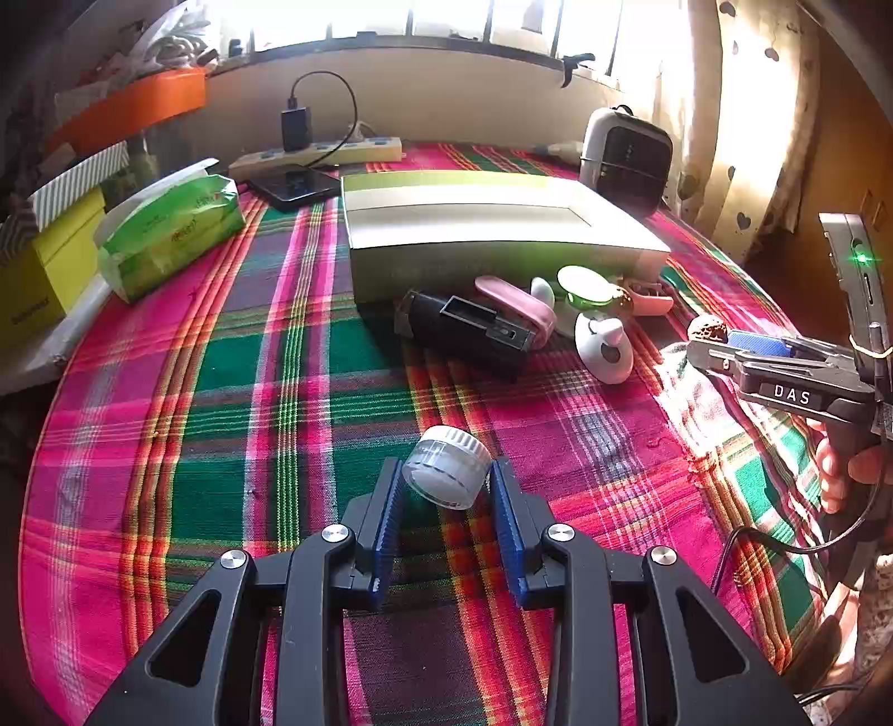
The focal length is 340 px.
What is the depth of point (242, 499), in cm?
11.3
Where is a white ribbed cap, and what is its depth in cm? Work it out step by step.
Pixel: (453, 436)
Endpoints: (427, 429), (490, 455)
Apparent span = √((490 − 427)² + (455 − 429)²) = 68 px
Physical span ≈ 2.3 cm
Distance from the camera = focal length × physical span / apparent span = 340 × 2.3 / 68 = 11.5 cm
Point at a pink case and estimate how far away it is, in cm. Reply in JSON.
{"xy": [515, 307], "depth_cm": 16.5}
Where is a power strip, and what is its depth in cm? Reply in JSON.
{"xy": [317, 153], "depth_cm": 37.1}
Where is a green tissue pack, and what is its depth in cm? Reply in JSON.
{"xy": [167, 235], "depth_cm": 18.8}
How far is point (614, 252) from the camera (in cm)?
20.5
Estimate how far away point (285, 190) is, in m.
0.296
